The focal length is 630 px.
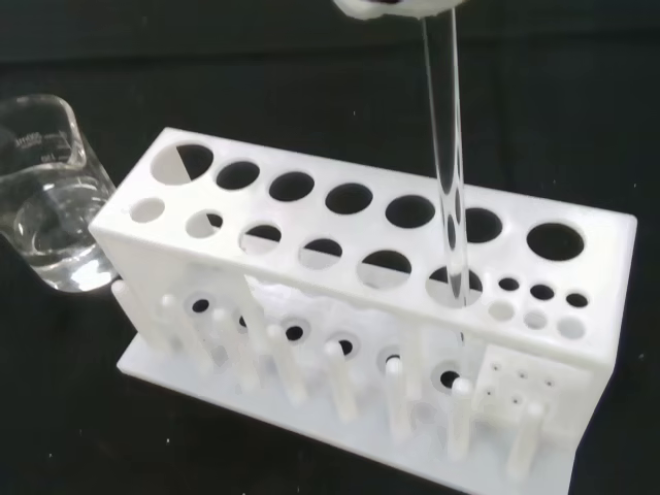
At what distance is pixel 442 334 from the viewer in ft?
1.081

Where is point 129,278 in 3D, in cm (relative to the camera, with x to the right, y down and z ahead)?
(-10.2, 1.5, 31.8)

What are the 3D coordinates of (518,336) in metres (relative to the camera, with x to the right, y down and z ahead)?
(0.068, 0.032, 0.232)

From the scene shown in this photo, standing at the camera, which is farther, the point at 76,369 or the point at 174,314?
the point at 76,369

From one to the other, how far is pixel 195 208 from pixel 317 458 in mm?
132

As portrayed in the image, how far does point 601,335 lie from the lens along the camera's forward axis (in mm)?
228

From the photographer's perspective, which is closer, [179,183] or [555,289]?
[555,289]

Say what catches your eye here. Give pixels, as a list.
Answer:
- white test tube rack (352, 310)
- small glass beaker (50, 195)
- clear glass rod (447, 164)

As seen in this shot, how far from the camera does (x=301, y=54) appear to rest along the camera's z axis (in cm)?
50.6

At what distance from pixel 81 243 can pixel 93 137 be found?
0.463ft

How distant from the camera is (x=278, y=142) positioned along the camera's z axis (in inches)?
17.53

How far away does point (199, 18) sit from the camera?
556mm

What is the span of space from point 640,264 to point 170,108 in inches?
13.44

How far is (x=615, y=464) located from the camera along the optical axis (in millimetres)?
286

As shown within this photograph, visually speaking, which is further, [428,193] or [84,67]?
[84,67]

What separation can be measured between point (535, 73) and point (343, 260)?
27.5cm

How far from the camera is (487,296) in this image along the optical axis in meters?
0.243

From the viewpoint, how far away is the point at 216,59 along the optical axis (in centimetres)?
51.5
